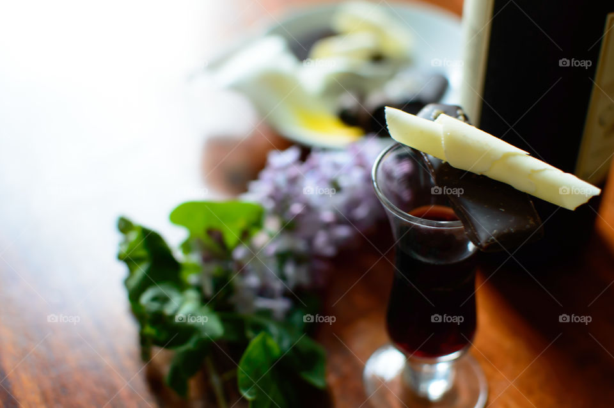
Where along the depth axis is the lilac cluster, counting from the camera? Roughly is fine.
approximately 19 in
Along the viewing direction, how far away is the green leaf at (219, 220)? Roughly is fine.
approximately 18 in
does the camera sit more than 40 in from the spot at pixel (16, 344)
Return a boolean.
false
